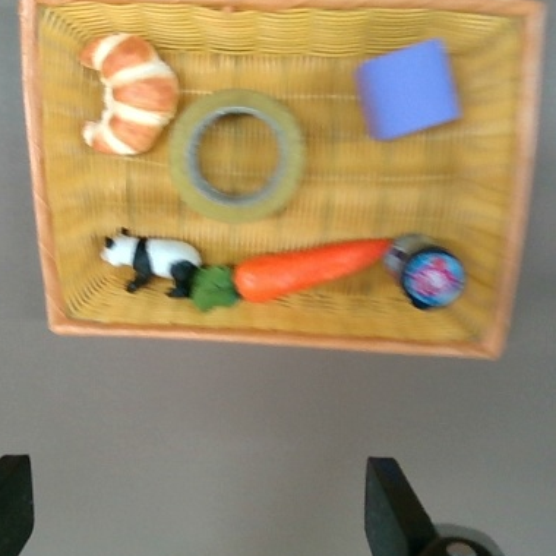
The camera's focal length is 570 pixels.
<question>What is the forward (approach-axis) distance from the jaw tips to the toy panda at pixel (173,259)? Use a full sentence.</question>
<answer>Moving straight along its axis, the tool tip reaches the level of the toy panda at pixel (173,259) after 14.0 inches.</answer>
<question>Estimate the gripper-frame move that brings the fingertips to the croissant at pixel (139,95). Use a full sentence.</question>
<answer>Measured from the fingertips in the gripper's own frame, the croissant at pixel (139,95) lies 2.6 inches left, 7.2 inches up and 12.4 inches forward.</answer>
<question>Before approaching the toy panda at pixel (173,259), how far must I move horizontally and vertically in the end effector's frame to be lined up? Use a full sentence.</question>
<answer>The alignment correction needed for the toy panda at pixel (173,259) in the end effector's frame is 1.8 inches left and 1.8 inches up.</answer>
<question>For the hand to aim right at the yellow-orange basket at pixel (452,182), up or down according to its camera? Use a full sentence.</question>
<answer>Pointing the TCP at the yellow-orange basket at pixel (452,182) means moving it in the image up.</answer>
